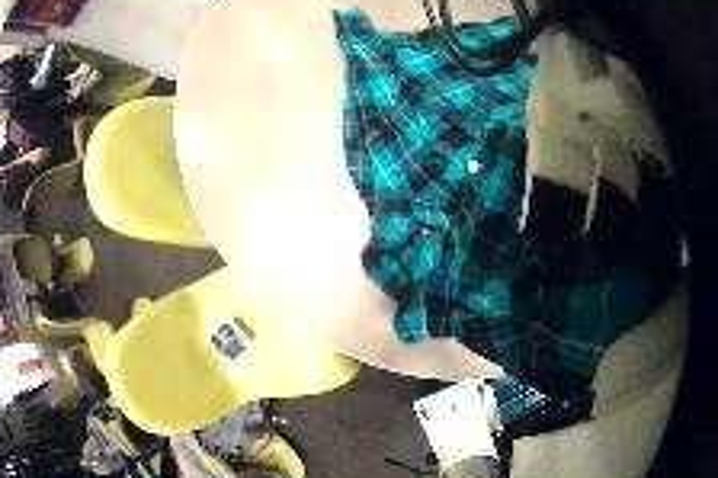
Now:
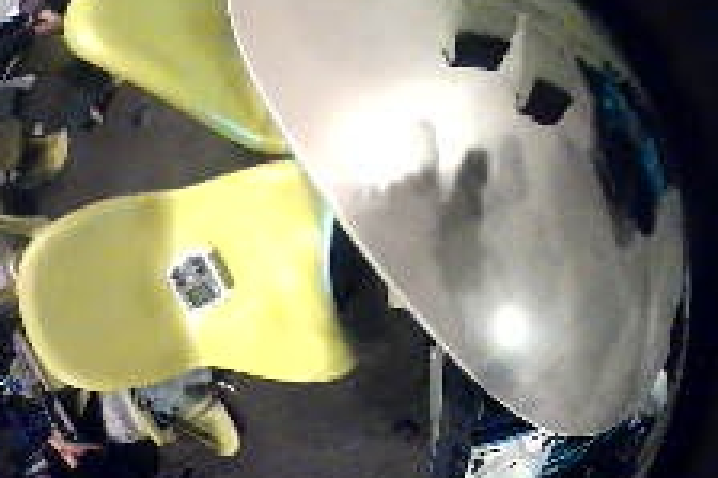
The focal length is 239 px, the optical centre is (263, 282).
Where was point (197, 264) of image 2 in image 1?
[227, 329]
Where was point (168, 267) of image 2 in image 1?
[208, 335]
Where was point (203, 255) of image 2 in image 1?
[229, 321]
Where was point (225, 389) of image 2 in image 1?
[279, 423]
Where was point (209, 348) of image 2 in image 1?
[249, 385]
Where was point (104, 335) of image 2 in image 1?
[174, 393]
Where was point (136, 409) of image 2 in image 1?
[206, 455]
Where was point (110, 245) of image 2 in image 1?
[165, 331]
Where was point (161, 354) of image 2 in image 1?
[217, 398]
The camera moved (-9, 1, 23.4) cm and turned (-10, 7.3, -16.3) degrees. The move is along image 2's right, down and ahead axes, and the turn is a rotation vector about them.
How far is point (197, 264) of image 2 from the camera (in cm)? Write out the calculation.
Match in image 1: (227, 329)
Lens distortion: small
With the camera's turn undone = (227, 329) rotated by (10, -7.3, 16.3) degrees = (190, 272)
Parallax in y = 272 - 264 = 8 px, too small to triangulate
Depth ~ 58.4 cm
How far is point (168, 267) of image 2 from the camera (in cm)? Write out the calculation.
Match in image 1: (208, 335)
Lens distortion: small
With the camera's turn undone = (208, 335) rotated by (10, -7.3, 16.3) degrees = (169, 272)
Parallax in y = 272 - 267 = 5 px, too small to triangulate
Depth ~ 64.7 cm
